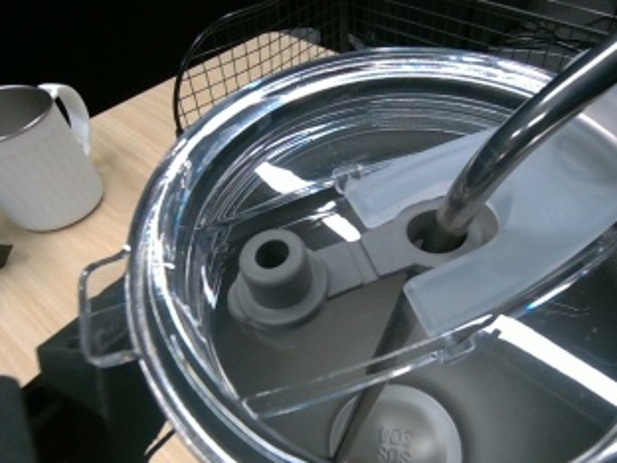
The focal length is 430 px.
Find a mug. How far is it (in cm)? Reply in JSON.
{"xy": [22, 153], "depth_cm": 33.4}
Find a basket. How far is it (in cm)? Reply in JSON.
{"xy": [271, 38], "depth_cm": 64.5}
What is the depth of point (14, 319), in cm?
33.3
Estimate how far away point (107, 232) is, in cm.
39.3
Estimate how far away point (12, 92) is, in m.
0.37
